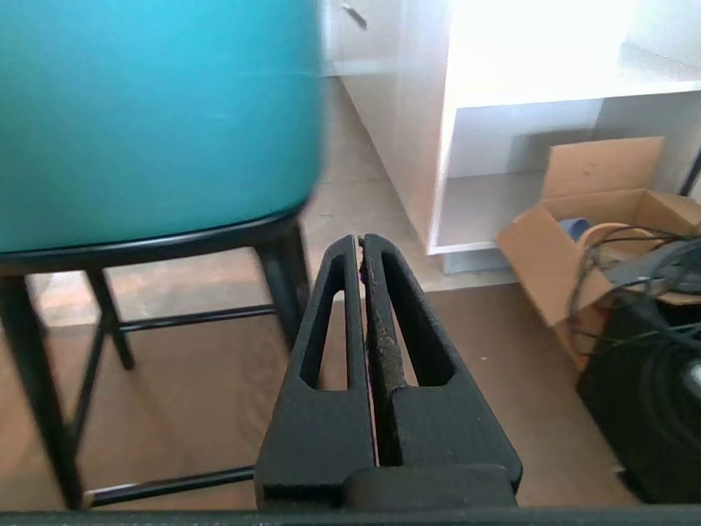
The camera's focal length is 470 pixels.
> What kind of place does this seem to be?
It looks like an indoor room with a brownish floor and white cabinetry.
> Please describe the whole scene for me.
A black two-fingered gripper reaches forward from the bottom of the view, with its fingers together. On the left is a large, smooth teal object over a dark frame with legs and crossbars, and behind it stands a white cabinet with open shelves. On the right, an open cardboard box and a tangle of dark cables sit by a black boxy object.
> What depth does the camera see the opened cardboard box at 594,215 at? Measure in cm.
108.0 cm.
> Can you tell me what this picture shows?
A closed black gripper points into a room with a teal object on a black stool or chair, a white shelf unit, and an open cardboard box with cables.
